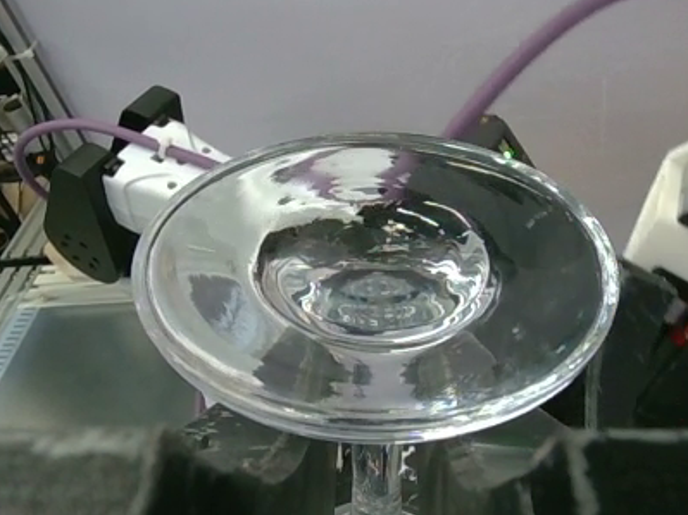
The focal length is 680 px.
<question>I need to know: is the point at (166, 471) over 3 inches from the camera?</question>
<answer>No</answer>
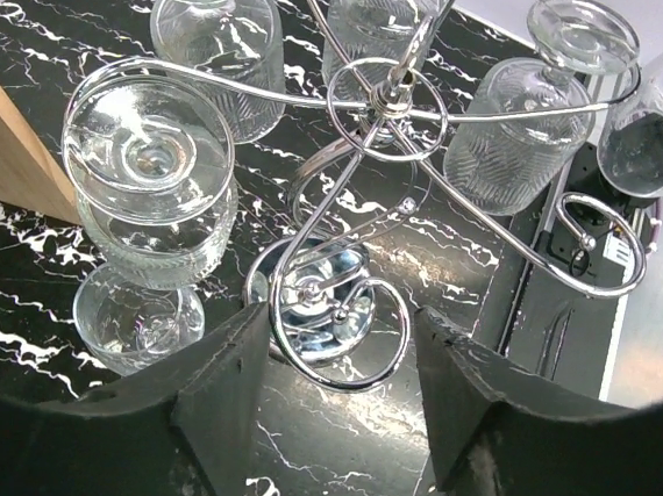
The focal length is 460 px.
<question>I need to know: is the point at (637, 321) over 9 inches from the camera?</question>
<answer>Yes</answer>
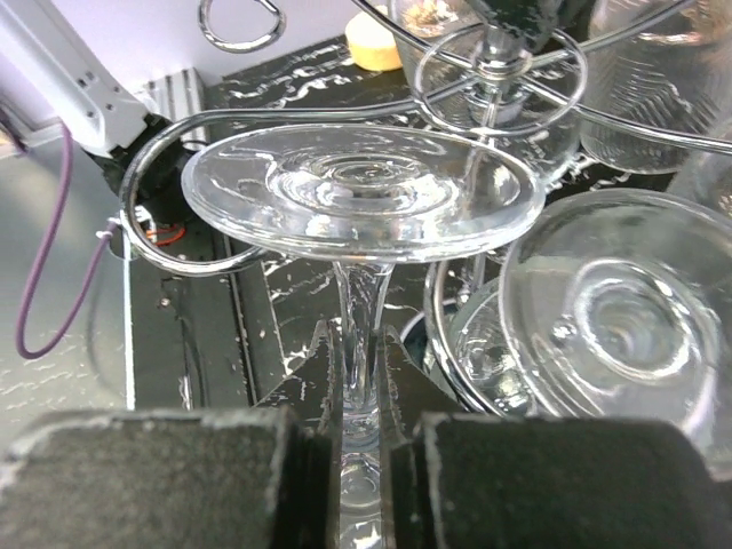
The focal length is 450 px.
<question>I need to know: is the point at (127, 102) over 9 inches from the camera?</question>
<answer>Yes</answer>
